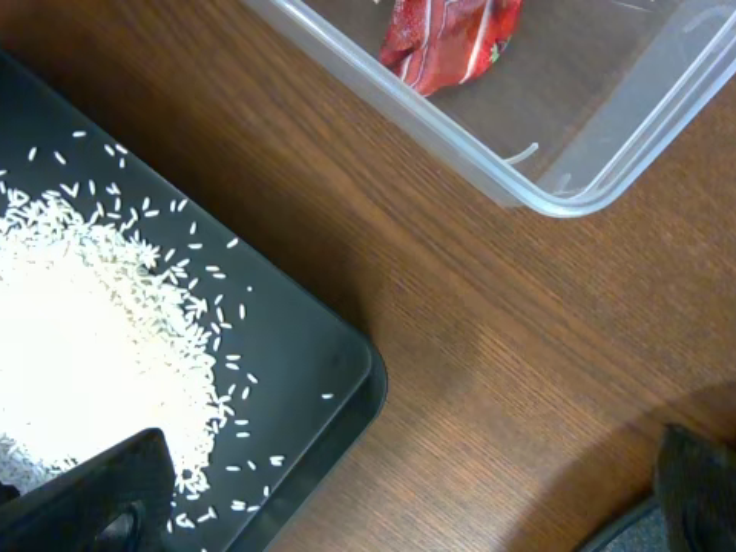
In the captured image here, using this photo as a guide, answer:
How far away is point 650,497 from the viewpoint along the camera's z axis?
23.8 cm

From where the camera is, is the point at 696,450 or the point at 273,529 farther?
the point at 273,529

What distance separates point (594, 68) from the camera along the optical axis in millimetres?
236

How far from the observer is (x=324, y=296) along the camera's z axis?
0.251 meters

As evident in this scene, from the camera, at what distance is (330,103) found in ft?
0.810

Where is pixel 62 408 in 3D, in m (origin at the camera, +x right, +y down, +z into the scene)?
(-0.149, 0.065, 0.258)

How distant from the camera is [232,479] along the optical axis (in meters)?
0.253

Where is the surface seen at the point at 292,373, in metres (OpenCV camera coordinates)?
(-0.036, 0.048, 0.248)

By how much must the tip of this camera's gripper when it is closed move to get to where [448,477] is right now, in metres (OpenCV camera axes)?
(0.032, 0.068, 0.154)

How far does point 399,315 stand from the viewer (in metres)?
0.248

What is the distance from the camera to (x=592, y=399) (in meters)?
0.241

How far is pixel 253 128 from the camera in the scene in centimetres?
25.1

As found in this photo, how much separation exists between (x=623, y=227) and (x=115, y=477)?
0.234 meters

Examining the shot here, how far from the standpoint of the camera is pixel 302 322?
24.7cm

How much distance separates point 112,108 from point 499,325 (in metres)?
0.219

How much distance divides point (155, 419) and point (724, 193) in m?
0.304

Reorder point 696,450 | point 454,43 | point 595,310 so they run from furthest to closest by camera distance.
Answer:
point 595,310, point 454,43, point 696,450

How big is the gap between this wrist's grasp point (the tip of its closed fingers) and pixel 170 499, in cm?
4.8

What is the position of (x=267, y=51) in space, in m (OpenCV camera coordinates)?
(-0.049, -0.110, 0.249)

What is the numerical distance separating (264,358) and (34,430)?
0.391 ft

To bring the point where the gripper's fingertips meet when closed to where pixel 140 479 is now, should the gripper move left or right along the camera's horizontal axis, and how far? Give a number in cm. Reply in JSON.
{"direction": "left", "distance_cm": 4.8}

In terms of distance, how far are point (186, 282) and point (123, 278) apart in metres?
0.030

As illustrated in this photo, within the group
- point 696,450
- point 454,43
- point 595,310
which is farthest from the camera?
point 595,310

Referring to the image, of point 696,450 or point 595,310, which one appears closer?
point 696,450

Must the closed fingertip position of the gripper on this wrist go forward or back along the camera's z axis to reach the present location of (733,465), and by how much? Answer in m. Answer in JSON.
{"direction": "back", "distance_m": 0.025}

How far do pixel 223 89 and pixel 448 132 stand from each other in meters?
0.150
